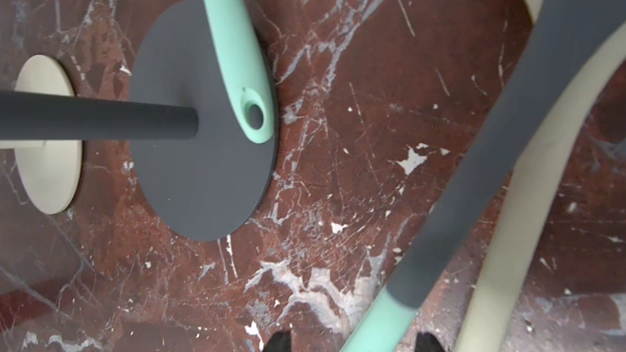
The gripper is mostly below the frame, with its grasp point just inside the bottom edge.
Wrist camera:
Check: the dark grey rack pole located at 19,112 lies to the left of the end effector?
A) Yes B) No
A
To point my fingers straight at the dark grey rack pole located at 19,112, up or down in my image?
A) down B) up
B
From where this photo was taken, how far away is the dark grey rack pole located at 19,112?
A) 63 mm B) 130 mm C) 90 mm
B
